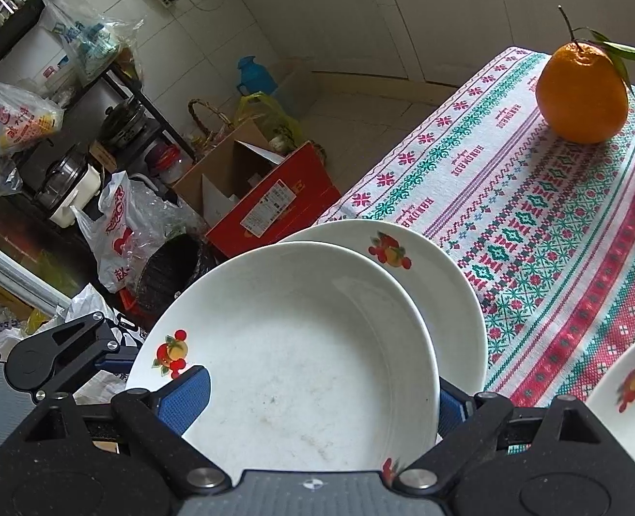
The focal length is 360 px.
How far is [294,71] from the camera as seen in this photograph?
152.3 centimetres

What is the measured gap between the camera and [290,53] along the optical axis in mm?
1560

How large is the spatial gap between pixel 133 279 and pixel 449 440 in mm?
1197

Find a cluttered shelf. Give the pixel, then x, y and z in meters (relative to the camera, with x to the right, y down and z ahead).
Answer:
(34, 102), at (-0.868, -0.508, 0.784)

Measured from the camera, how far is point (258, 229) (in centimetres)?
80.7

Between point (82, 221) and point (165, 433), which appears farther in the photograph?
point (82, 221)

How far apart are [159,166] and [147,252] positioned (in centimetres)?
47.7

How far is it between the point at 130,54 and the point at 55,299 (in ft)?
2.667

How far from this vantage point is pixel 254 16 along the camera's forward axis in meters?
1.443

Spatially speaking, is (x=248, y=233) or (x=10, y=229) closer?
(x=248, y=233)

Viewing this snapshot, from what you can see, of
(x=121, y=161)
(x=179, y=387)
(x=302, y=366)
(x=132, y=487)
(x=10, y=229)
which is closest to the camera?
(x=132, y=487)

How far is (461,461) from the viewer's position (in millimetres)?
59

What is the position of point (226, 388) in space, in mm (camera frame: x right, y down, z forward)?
(-47, 67, 176)

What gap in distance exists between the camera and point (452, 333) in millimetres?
175

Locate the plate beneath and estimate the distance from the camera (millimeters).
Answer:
(450, 306), 181 millimeters

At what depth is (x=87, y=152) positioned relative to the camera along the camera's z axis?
1.126 metres

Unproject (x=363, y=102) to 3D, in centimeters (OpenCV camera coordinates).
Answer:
(19.6, -66.2, 142.8)

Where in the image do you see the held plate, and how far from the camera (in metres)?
(295,360), 0.167 metres

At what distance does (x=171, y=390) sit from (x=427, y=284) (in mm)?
149

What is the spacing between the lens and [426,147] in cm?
29.0
